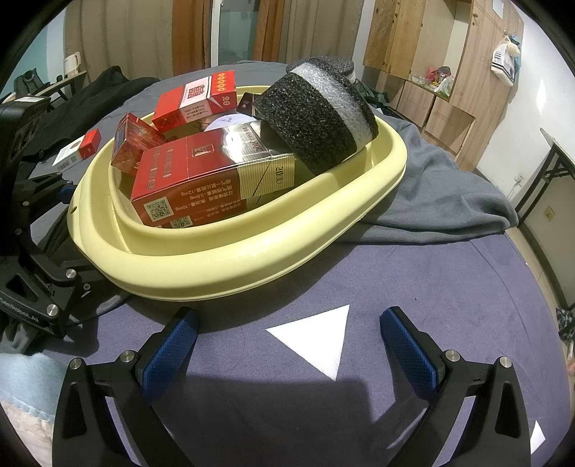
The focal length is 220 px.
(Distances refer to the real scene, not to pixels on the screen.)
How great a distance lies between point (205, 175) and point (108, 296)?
10.7cm

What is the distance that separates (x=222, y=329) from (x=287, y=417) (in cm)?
6.2

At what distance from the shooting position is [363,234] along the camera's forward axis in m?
0.167

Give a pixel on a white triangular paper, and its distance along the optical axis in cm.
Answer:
(316,334), 12.6 cm

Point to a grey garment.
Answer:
(442, 187)

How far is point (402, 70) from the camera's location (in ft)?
3.643

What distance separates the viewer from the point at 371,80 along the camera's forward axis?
148.7cm

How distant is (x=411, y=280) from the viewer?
0.511 ft

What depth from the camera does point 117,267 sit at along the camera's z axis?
8.1 centimetres

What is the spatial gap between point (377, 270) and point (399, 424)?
0.367 ft

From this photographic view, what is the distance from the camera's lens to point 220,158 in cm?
11.9

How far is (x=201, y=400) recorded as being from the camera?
9.5cm

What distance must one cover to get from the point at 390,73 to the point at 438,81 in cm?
41.8

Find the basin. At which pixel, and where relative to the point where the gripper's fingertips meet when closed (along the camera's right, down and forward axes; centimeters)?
[234, 259], offset (-2.1, -3.2, -4.4)

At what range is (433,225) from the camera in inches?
6.34

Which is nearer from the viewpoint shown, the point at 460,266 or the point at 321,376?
the point at 321,376

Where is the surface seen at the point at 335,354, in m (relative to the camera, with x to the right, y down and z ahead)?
(0.028, 0.061, 0.119)

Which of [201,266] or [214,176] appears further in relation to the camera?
[214,176]

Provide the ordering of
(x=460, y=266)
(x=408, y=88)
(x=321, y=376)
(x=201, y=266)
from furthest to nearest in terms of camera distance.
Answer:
(x=408, y=88)
(x=460, y=266)
(x=321, y=376)
(x=201, y=266)

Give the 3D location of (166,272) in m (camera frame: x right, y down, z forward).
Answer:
(-0.046, 0.009, 0.079)
